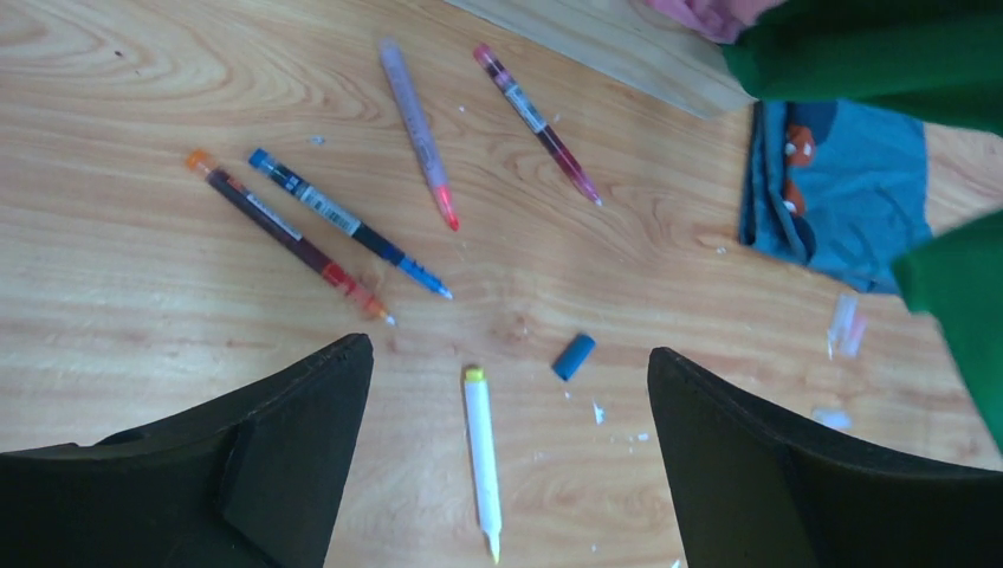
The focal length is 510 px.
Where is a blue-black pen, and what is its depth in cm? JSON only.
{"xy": [263, 160], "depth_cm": 23.8}
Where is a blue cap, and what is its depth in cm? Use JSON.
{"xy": [573, 357], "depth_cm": 31.5}
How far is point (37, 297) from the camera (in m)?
0.206
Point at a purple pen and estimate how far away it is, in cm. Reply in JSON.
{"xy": [485, 58], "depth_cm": 29.3}
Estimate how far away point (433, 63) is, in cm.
28.5
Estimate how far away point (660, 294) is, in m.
0.358
